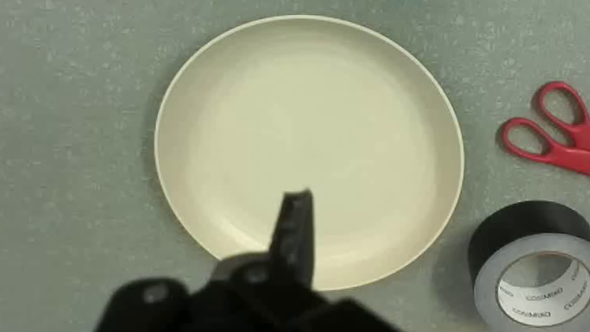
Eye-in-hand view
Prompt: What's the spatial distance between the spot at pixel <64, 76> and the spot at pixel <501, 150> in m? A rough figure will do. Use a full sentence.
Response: The spot at pixel <64, 76> and the spot at pixel <501, 150> sit about 0.38 metres from each other.

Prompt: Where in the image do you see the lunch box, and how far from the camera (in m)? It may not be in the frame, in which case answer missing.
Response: missing

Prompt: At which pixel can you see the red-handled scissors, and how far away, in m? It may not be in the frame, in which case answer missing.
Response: <578, 154>, 0.46 metres

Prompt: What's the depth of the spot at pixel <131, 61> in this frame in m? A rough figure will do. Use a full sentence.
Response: From the look of it, the spot at pixel <131, 61> is 0.49 metres from the camera.

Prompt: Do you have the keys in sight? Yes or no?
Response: No

